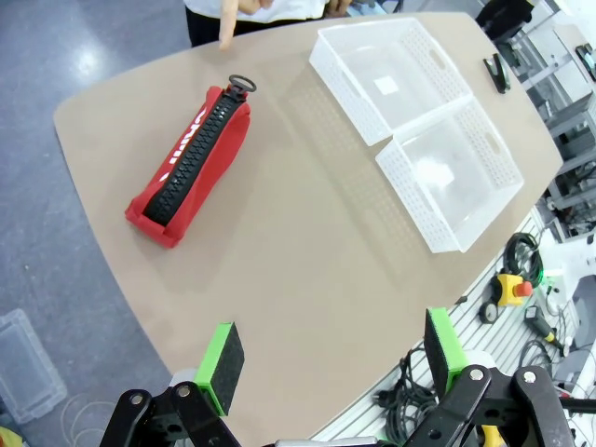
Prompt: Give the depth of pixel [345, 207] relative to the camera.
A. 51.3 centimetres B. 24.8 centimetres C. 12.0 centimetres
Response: A

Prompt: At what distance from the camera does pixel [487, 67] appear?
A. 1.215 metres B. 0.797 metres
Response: B

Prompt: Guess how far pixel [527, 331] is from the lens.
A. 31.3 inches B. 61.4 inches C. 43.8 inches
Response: A

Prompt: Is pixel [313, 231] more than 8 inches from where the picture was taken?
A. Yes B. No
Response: A

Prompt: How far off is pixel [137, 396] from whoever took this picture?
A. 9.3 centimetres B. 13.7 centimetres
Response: A

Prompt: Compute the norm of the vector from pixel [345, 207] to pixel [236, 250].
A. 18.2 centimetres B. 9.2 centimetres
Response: A

